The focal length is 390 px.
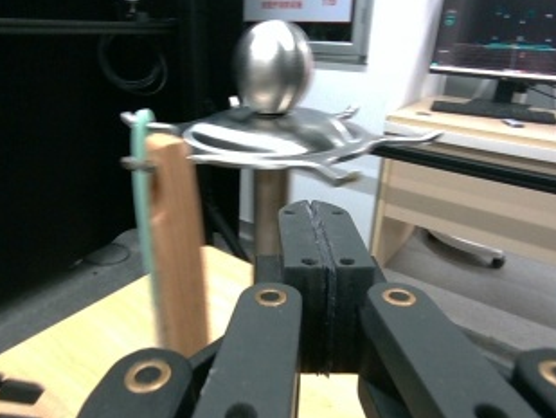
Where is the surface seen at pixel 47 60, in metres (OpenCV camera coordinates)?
(-0.755, -0.487, 1.268)

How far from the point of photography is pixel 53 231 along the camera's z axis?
147.7 cm

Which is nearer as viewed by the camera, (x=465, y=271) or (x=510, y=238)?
(x=510, y=238)

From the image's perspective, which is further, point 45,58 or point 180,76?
point 180,76

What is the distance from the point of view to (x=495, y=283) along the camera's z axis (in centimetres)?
171.4

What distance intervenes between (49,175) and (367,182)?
119.7 cm

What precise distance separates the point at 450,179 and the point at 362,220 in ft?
1.281

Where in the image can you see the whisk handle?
(177,254)

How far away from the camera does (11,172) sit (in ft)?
4.231

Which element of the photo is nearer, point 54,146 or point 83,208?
point 54,146

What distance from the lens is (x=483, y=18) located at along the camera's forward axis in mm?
1497

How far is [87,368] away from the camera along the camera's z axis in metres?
0.534

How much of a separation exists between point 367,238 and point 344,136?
5.119 ft

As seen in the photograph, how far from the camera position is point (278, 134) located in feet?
0.481

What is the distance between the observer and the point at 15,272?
1402 mm

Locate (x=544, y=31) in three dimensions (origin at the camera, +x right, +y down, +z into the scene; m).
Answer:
(0.958, -0.638, 1.399)

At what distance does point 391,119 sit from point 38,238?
1374 mm

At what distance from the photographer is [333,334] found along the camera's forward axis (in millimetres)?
82
